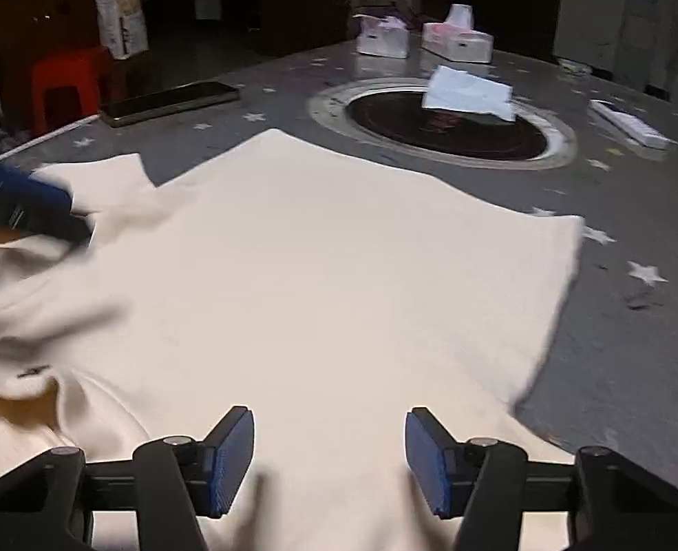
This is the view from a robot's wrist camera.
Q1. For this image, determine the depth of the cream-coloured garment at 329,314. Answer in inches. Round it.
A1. 10 inches

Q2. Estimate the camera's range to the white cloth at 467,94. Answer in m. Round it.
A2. 0.65 metres

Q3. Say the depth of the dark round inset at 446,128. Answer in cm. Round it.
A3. 54 centimetres

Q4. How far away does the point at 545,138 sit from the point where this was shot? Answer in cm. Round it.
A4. 54 centimetres

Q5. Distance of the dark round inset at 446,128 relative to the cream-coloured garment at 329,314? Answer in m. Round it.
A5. 0.36 metres

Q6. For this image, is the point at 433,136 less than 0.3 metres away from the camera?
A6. no

